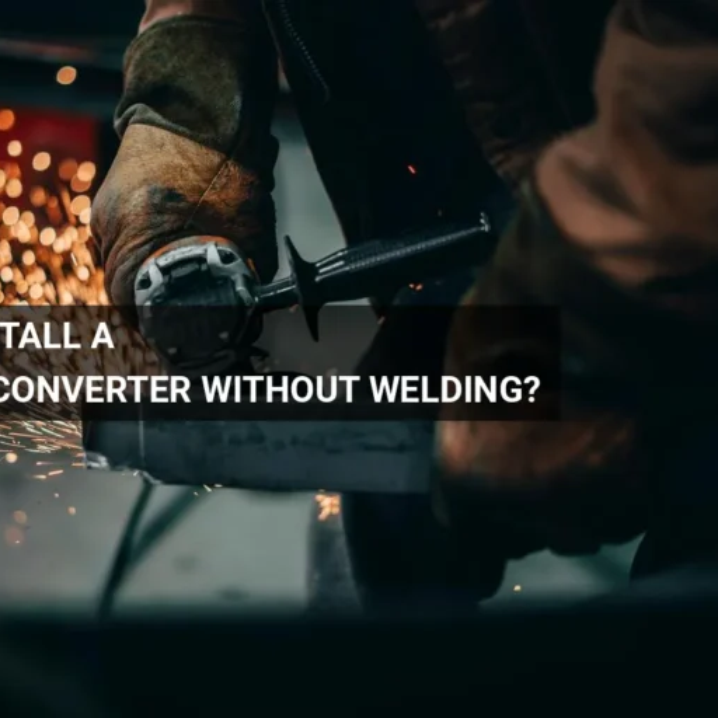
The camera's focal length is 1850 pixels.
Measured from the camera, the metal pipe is 1.14m away.
